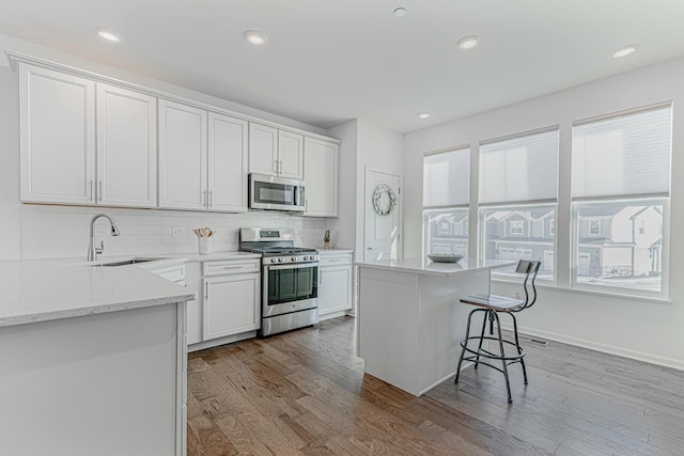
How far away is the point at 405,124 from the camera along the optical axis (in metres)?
4.66

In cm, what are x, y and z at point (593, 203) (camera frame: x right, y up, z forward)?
(264, 26, 329)

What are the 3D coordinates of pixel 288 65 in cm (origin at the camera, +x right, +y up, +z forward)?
(-51, 155, 298)

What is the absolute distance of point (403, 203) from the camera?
203 inches

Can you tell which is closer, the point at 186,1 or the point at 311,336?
the point at 186,1

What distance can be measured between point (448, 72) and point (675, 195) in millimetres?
2330

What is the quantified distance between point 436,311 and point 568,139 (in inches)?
102

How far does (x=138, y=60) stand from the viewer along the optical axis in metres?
2.90

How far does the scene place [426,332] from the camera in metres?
2.33

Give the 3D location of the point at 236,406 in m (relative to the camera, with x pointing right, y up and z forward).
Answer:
(-0.72, -1.22, 2.14)

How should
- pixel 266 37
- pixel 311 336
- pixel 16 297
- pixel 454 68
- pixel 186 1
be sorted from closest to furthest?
pixel 16 297
pixel 186 1
pixel 266 37
pixel 454 68
pixel 311 336

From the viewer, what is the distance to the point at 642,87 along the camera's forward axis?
9.82 ft

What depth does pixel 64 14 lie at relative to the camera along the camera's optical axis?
2270mm

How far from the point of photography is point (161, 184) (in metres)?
3.06

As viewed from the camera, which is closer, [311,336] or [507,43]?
[507,43]

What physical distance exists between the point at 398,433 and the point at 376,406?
0.97 feet

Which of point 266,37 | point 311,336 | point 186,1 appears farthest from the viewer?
point 311,336

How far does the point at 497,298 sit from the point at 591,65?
7.82 feet

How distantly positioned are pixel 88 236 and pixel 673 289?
536 centimetres

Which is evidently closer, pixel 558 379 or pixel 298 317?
pixel 558 379

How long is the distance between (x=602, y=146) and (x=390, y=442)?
11.5 feet

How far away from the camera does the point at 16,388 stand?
2.78 feet

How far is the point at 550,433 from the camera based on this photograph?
187 cm
